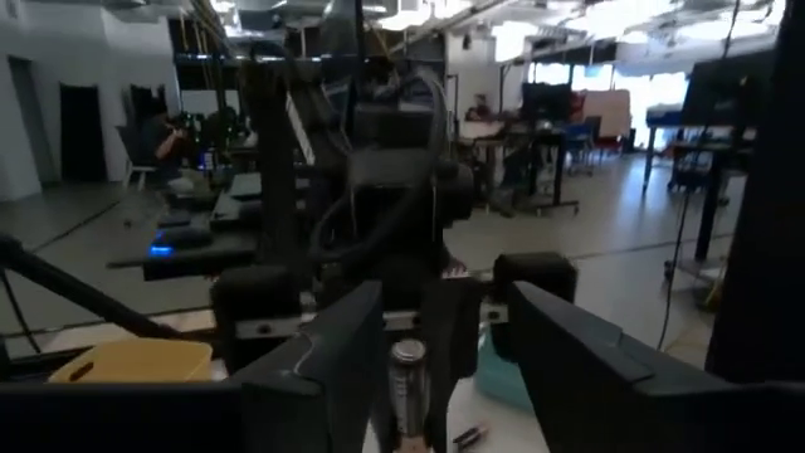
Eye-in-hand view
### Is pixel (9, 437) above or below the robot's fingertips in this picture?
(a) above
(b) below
b

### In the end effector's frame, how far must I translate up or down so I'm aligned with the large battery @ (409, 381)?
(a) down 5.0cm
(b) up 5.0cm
a

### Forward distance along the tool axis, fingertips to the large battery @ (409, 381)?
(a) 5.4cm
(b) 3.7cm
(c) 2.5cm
c

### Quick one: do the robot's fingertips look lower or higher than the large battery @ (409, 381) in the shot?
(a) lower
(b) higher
b

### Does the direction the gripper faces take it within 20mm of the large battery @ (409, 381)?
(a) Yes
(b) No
b

